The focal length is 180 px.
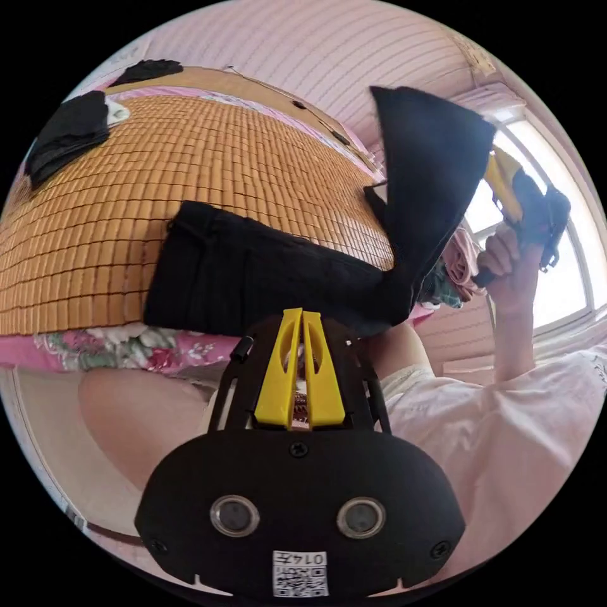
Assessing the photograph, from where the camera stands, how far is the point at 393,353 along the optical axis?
48.2 centimetres

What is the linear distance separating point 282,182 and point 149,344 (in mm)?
498

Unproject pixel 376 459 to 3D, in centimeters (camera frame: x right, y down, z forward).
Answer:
(2.2, 4.7, 4.1)

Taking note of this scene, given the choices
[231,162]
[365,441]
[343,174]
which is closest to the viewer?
[365,441]

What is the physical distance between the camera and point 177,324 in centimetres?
20.4

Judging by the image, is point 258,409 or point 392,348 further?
point 392,348

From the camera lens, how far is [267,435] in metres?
0.05

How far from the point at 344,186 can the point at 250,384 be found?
2.738 feet

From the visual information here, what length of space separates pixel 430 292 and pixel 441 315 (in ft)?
4.41

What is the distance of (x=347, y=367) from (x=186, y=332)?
232mm

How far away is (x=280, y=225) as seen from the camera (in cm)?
37.3

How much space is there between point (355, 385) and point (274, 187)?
0.49 metres

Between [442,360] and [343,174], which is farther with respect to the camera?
[442,360]

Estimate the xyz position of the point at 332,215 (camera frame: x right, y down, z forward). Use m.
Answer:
(0.088, -0.295, 0.513)

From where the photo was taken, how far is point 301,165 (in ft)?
1.66

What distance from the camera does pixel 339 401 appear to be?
0.215 ft

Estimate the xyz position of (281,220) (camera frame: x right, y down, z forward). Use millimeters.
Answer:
(-54, -206, 380)

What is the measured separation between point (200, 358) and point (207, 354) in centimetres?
1.4

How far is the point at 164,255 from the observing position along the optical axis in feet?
0.66

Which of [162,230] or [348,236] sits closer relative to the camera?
[162,230]

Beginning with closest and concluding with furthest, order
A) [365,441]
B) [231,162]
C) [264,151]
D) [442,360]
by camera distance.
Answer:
1. [365,441]
2. [231,162]
3. [264,151]
4. [442,360]

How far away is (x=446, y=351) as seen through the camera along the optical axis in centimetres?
156.5

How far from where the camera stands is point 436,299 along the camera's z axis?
2.307 feet
